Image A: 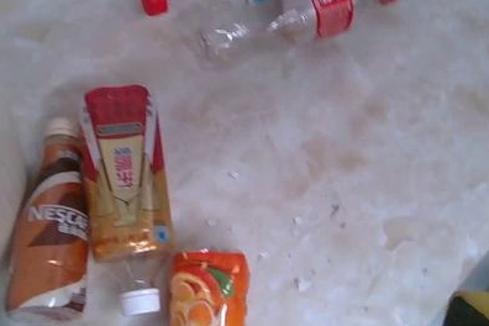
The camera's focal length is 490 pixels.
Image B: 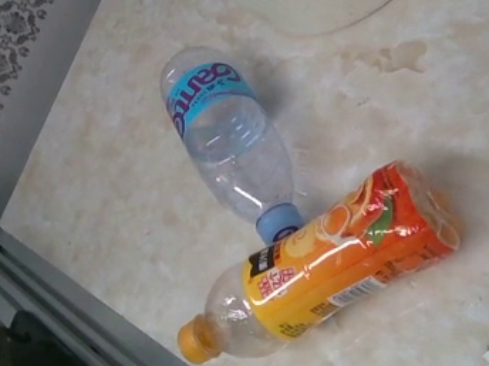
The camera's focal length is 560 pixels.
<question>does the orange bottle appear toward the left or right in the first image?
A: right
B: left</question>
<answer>B</answer>
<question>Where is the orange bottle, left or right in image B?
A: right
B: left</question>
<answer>A</answer>
